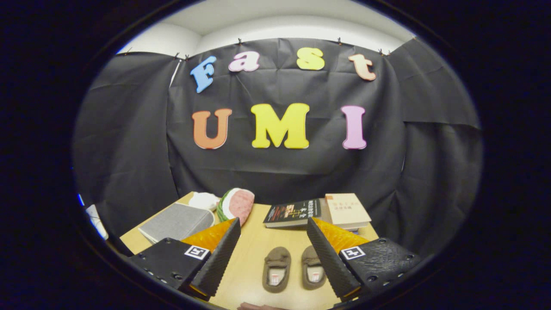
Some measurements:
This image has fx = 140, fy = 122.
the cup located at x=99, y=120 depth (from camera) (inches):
no cup in view
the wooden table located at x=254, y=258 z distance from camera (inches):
14.5
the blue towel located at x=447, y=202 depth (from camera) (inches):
not visible
